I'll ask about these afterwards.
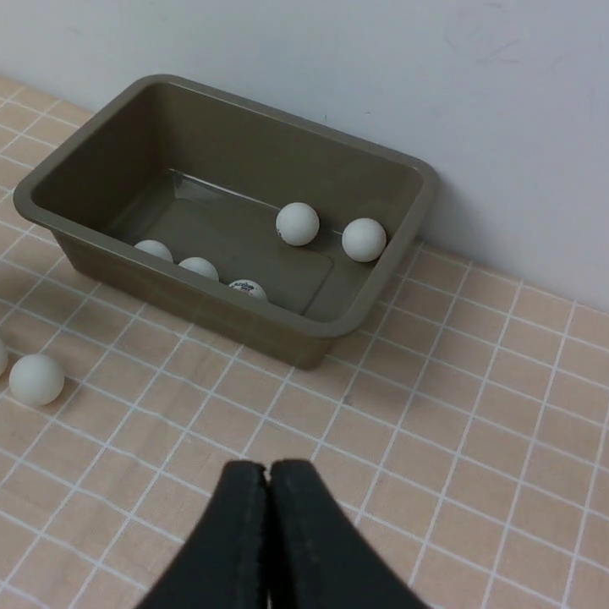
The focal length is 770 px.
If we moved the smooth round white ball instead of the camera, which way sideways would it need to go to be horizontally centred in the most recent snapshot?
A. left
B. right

B. right

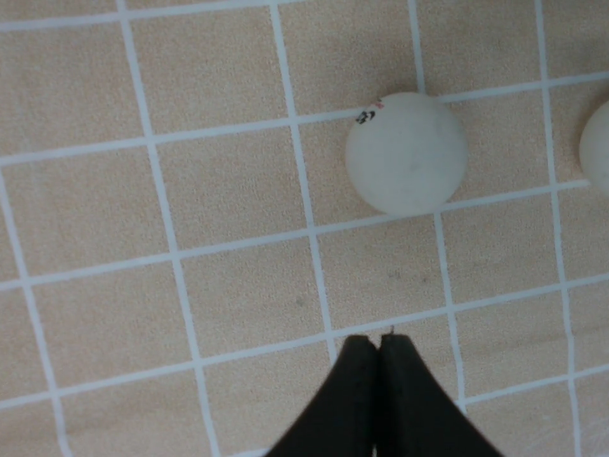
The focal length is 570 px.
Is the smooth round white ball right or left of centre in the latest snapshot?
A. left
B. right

B. right

